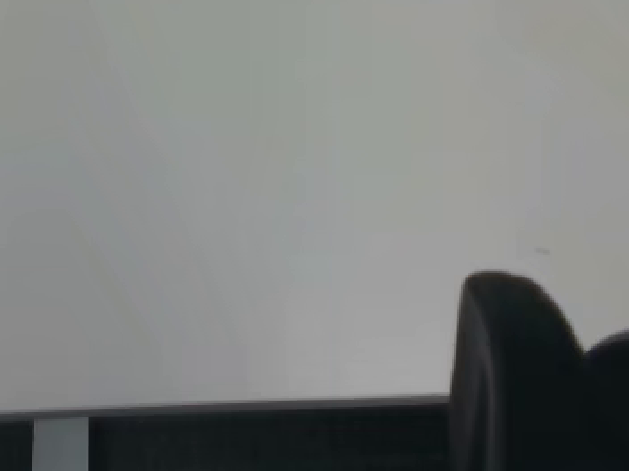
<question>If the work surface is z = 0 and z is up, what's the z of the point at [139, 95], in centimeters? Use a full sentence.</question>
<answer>Relative to the work surface, the height of the point at [139, 95] is 0.0 centimeters.</answer>
